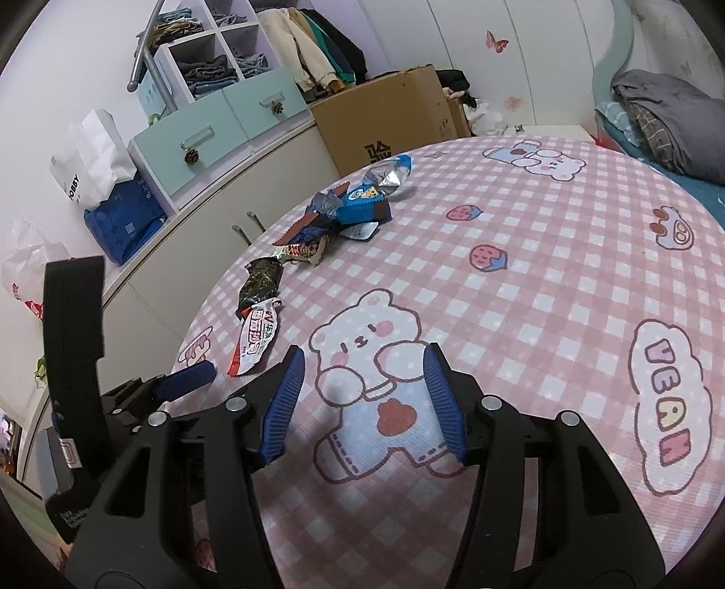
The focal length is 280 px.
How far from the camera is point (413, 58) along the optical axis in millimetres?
1154

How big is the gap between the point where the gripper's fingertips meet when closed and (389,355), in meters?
0.03

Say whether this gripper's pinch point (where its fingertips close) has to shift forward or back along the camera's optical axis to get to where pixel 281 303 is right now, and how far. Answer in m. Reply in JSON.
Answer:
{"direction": "forward", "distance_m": 0.106}

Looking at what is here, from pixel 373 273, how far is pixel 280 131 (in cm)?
102.8

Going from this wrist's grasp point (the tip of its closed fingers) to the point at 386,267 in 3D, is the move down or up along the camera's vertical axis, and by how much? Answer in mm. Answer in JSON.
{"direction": "up", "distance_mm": 45}

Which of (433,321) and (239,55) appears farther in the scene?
(239,55)

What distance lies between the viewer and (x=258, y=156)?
815mm

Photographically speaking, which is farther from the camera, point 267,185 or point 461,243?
point 267,185

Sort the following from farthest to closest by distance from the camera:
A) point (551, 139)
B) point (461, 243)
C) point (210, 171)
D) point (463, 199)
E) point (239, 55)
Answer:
point (239, 55) → point (210, 171) → point (551, 139) → point (463, 199) → point (461, 243)

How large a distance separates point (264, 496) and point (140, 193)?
0.90 m

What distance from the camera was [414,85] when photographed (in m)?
0.73

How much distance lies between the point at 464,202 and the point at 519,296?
0.418 ft

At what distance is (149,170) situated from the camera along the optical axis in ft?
1.96

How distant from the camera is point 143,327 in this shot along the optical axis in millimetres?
543

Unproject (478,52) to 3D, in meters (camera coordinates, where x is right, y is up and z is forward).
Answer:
(0.590, 1.173, 0.992)

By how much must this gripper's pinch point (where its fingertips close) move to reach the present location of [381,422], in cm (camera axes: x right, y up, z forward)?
(0.8, -3.6, -0.1)

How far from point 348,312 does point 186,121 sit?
35.27 inches

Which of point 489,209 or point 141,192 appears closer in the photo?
point 489,209

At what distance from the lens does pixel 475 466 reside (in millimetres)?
94

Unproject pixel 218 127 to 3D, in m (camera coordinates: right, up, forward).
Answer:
(-0.499, 0.519, 0.757)

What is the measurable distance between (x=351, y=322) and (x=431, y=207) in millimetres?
141

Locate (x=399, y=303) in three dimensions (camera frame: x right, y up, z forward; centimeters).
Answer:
(2.4, -1.6, 18.5)

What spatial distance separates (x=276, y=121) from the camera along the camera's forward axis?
95.1cm

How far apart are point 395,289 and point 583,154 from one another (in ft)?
0.93

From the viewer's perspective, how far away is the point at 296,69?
0.94 m

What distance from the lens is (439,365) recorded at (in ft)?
0.34

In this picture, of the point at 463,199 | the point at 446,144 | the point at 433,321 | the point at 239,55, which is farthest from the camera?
the point at 239,55
